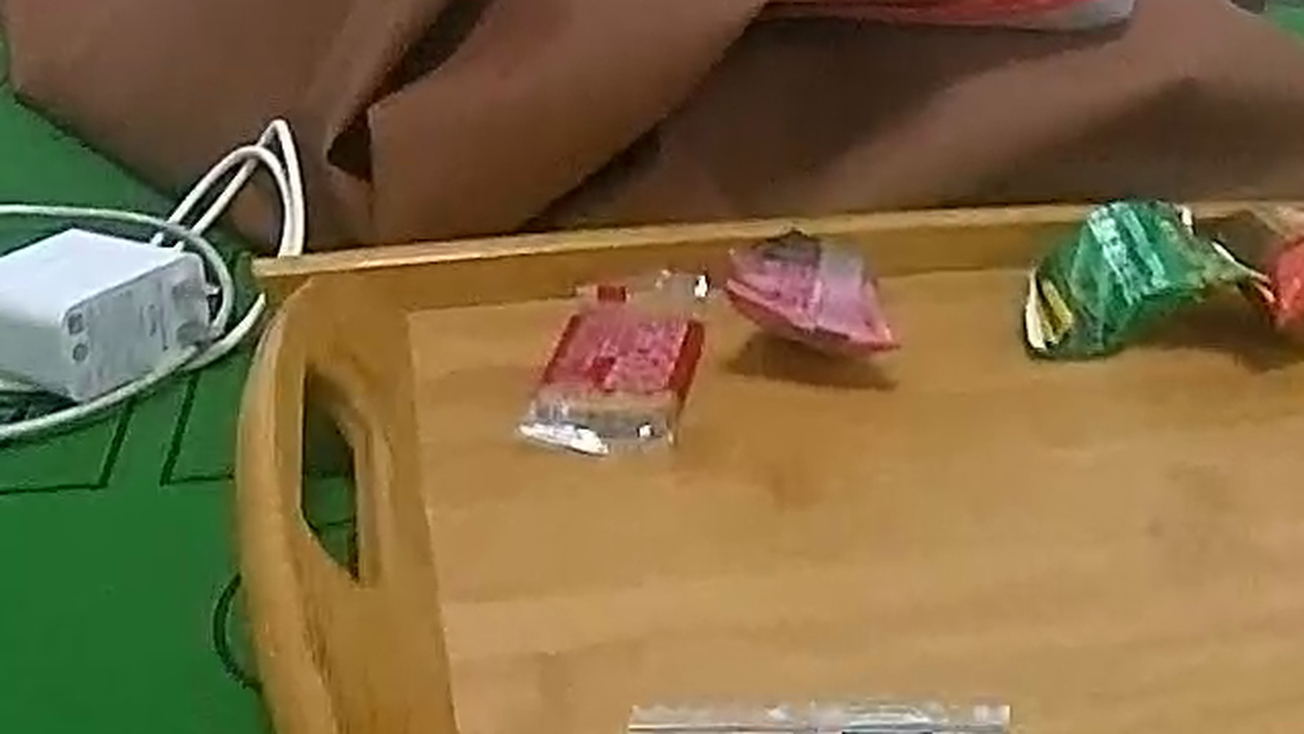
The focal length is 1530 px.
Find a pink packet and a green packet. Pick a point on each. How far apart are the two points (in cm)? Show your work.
Pink packet: pixel (812, 287), depth ≈ 39.2 cm
Green packet: pixel (1129, 281), depth ≈ 42.0 cm
Offset in the image plane ≈ 8.8 cm
Depth offset = 42.0 - 39.2 = 2.8 cm
Total distance = sqrt(offset in the image plane^2 + depth offset^2) = sqrt(8.8^2 + 2.8^2) = 9.2 cm
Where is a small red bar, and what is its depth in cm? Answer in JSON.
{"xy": [620, 369], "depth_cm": 38.1}
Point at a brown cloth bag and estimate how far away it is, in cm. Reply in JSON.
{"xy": [677, 41], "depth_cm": 41.2}
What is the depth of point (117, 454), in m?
0.367
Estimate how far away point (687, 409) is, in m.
0.380
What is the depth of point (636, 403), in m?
0.367
